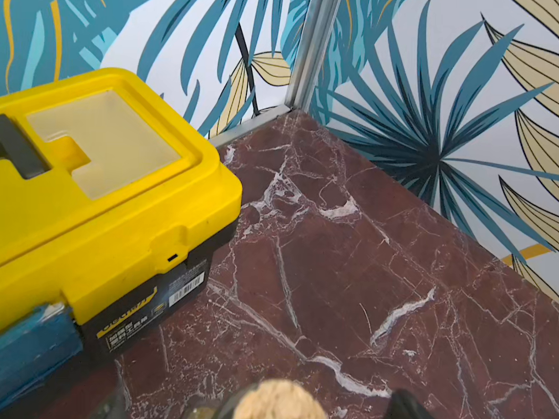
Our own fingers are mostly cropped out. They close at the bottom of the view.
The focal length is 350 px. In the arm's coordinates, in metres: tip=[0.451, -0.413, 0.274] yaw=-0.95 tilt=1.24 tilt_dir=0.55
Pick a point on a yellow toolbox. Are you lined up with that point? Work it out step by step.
Yellow toolbox: at (56, 196)
Where the gripper would land if lowered vertically: (257, 404)
Offset right in the image ≈ -0.111 m
Offset up in the image ≈ 0.125 m
Image right, in the arm's axes = (cos(yaw), sin(yaw)) = (cos(-0.95), sin(-0.95)) = (0.582, -0.813)
Image up, in the arm's axes = (-sin(yaw), cos(yaw)) = (0.813, 0.582)
Move = offset right * image right + offset up * image up = -0.111 * (0.582, -0.813) + 0.125 * (0.813, 0.582) = (0.037, 0.163) m
New position = tip + move = (0.451, -0.413) + (0.037, 0.163) = (0.488, -0.250) m
Length of the move = sqrt(0.037^2 + 0.163^2) = 0.167 m
Lined up (within 0.02 m)? 0.167 >= 0.02, so no
